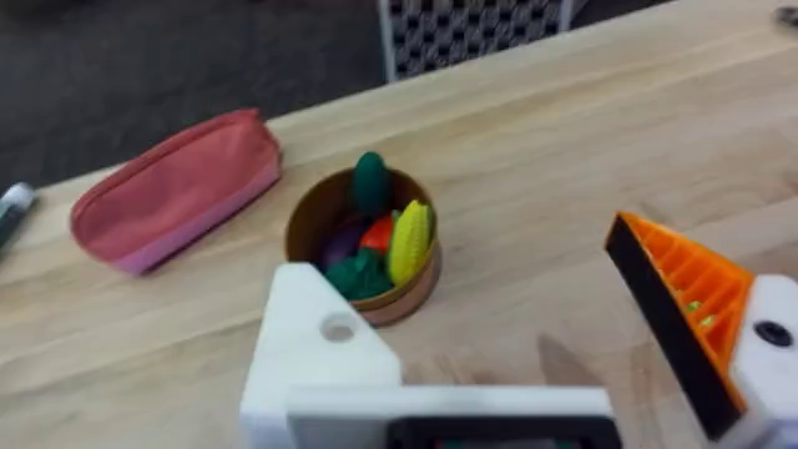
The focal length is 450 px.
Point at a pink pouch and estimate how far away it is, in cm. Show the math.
Location: (175, 187)
Edges: (86, 252), (269, 130)
Size in the image = sqrt((269 - 86)^2 + (252 - 130)^2) = 220 px
Actual size ≈ 24.8 cm
Distance from the camera = focal length * actual size / size in the image = 450 * 24.8 / 220 = 50.7 cm
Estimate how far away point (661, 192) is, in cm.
52.8
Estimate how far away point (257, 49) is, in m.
2.31
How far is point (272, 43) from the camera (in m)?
2.32
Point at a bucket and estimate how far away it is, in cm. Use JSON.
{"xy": [362, 255], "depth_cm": 44.0}
